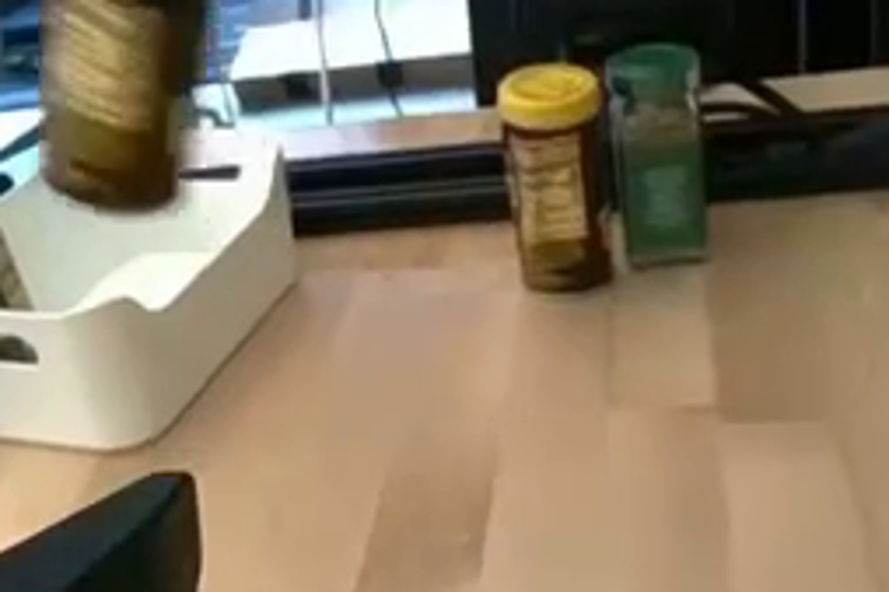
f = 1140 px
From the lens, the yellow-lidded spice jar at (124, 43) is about 34.4 centimetres away.
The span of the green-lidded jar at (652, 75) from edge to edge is 4.1 centimetres.
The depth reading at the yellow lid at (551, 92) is 54.2 centimetres.
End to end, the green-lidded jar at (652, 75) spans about 10.9 centimetres.
